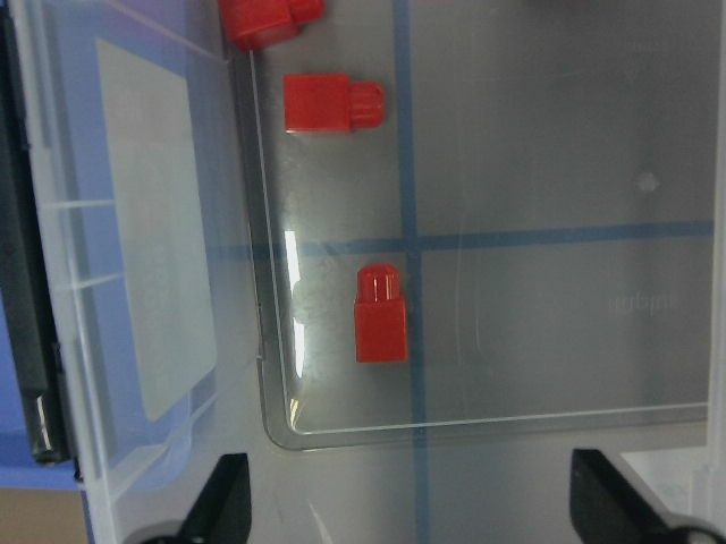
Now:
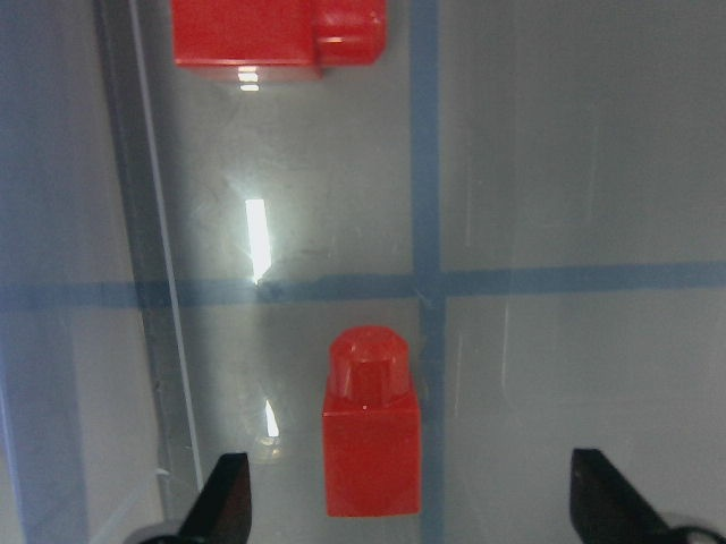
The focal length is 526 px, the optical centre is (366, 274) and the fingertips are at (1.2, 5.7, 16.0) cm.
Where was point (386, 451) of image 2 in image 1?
[387, 323]
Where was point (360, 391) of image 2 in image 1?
[373, 293]
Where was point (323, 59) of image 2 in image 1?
[354, 126]
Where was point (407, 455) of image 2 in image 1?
[398, 325]
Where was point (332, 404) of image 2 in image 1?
[359, 300]
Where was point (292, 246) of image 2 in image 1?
[337, 223]
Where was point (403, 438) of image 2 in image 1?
[396, 316]
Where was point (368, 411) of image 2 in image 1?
[377, 302]
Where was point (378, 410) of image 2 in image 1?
[383, 302]
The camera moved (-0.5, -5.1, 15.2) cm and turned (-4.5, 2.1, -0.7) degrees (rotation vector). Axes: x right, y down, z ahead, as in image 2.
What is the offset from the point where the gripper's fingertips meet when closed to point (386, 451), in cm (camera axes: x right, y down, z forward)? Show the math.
In image 1: (387, 323)
Lens distortion: small
Corrected for the turn = (387, 323) rotated by (4.5, -2.1, 0.7) degrees = (367, 282)
Parallax in y = 282 − 451 = -169 px
Pixels from centre = 282 − 274 = 8 px
Depth = (focal length × move down − pixels from centre × move ahead) / parallax = (526 × (-5.1) − 8 × 15.2) / (-169) = (-2682.6 − 121.6) / (-169) = -2804.2 / (-169) = 16.6 cm
Right of the camera = (x − centre x) × depth / focal length = (386 − 366) × 16.6 / 526 = 0.6 cm
Down from the camera = (y − centre y) × depth / focal length = (451 − 274) × 16.6 / 526 = 5.6 cm
Offset = (right, down, depth) − fingertips = (0.6, 5.6, 16.6) − (1.2, 5.7, 16.0) = (-0.6, -0.1, 0.6) cm
If I closed now, would that point be between the fingertips? maybe
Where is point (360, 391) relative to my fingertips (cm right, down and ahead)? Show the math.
In image 1: (373, 293)
Lens distortion: small
Corrected for the turn = (373, 293) rotated by (4.5, -2.1, 0.7) degrees = (354, 252)
Parallax in y = 252 − 391 = -139 px
Pixels from centre = 252 − 274 = -22 px
Depth = (focal length × move down − pixels from centre × move ahead) / parallax = (526 × (-5.1) − (-22) × 15.2) / (-139) = (-2682.6 − (-334.4)) / (-139) = -2348.2 / (-139) = 16.9 cm
Right of the camera = (x − centre x) × depth / focal length = (360 − 366) × 16.9 / 526 = -0.2 cm
Down from the camera = (y − centre y) × depth / focal length = (391 − 274) × 16.9 / 526 = 3.8 cm
Offset = (right, down, depth) − fingertips = (-0.2, 3.8, 16.9) − (1.2, 5.7, 16.0) = (-1.4, -1.9, 0.9) cm
If I closed now, would that point be between the fingertips? no
